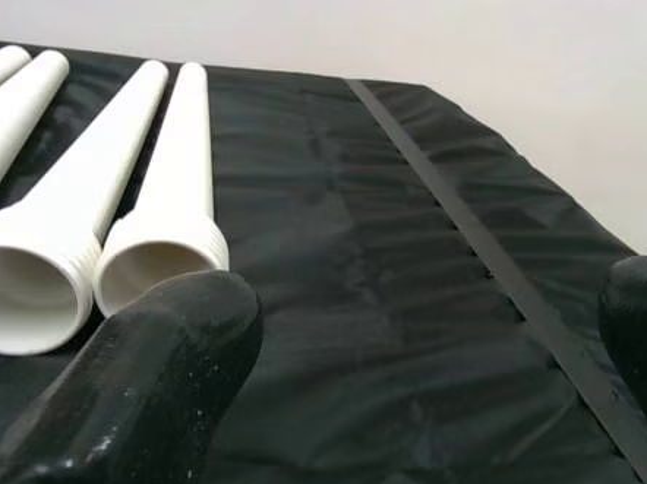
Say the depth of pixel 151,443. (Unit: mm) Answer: Around 63 millimetres.
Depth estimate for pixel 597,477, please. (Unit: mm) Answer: Pixel 597,477 sits about 163 millimetres away.
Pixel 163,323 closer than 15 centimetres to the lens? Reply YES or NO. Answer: YES
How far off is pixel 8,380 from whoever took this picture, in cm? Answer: The depth is 17.6 centimetres.
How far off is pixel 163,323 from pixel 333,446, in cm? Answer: Approximately 10.6 centimetres.
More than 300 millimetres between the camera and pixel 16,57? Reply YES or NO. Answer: YES
